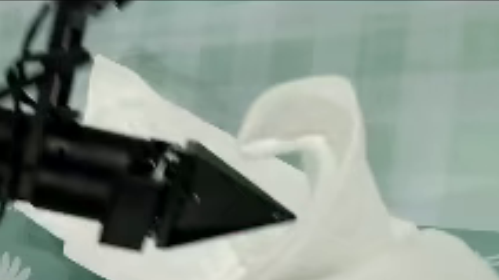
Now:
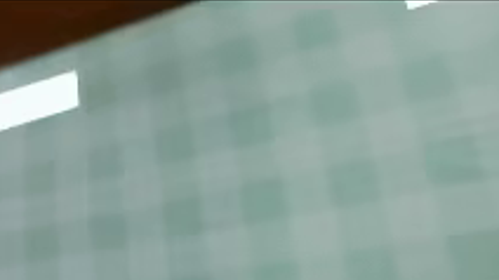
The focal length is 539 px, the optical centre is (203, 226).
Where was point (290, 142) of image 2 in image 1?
out of view
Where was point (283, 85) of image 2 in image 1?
out of view
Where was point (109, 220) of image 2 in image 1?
[298, 28]
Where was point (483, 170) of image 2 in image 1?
out of view
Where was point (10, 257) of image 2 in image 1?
[178, 51]
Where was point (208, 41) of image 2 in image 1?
out of view
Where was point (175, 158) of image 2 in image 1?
out of view
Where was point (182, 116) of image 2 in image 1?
out of view
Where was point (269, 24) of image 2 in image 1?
out of view
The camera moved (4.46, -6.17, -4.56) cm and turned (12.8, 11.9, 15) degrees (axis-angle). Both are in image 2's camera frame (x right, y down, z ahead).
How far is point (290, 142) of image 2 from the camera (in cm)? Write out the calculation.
Match in image 1: out of view, so can't triangulate
Depth by eye: about 49.9 cm
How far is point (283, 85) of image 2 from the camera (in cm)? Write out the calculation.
Match in image 1: out of view, so can't triangulate
Depth by eye: about 51.3 cm
